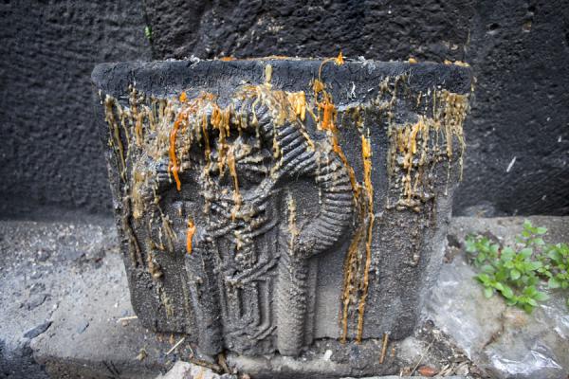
* **the orange wax drip at [172, 151] camera distance:** 43 centimetres
* **estimated depth of the soot-blackened stone:** 45 centimetres
* **the soot-blackened stone at [283, 193]–the orange wax drip at [172, 151] distance:** 11 centimetres
